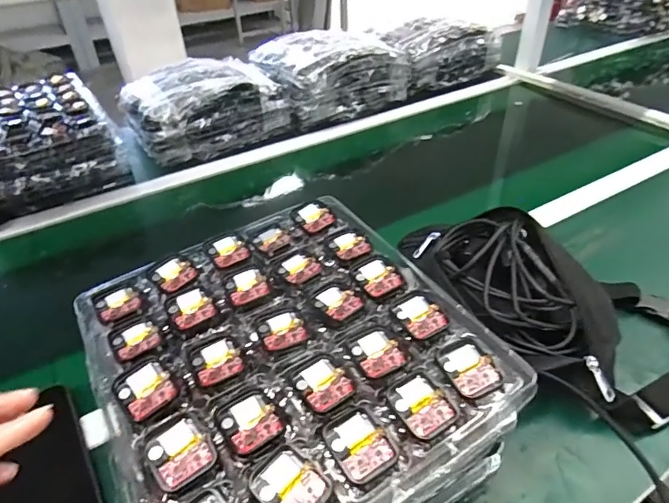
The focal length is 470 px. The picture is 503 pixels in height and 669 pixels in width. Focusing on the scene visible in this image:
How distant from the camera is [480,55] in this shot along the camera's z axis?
111.7cm

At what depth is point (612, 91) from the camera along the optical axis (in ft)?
4.964

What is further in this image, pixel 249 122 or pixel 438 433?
pixel 249 122

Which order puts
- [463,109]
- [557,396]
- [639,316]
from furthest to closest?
[463,109] > [639,316] > [557,396]

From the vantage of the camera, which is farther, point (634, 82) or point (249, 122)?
point (634, 82)

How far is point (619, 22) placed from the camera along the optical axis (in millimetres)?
1386

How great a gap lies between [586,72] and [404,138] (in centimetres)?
79.9

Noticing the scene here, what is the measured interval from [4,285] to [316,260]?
0.627 meters

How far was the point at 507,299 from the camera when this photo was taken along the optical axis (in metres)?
0.475

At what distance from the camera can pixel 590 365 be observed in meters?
0.436

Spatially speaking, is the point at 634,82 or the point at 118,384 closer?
the point at 118,384

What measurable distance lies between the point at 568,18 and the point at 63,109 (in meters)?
1.497

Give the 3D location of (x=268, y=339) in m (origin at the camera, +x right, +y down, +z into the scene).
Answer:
(-0.050, 0.067, 0.352)

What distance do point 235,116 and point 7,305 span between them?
501 millimetres

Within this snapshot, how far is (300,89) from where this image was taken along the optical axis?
0.919 m

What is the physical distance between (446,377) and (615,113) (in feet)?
3.112

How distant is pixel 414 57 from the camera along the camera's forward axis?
1.030m

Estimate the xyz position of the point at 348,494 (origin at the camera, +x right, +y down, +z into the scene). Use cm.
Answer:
(0.8, 14.4, 27.6)

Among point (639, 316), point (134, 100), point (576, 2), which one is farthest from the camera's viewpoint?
point (576, 2)

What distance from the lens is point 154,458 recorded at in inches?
11.29

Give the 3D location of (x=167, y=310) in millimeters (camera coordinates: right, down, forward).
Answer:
(-136, 48, 382)

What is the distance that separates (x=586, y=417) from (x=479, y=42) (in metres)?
0.913

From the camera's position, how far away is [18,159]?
697 millimetres
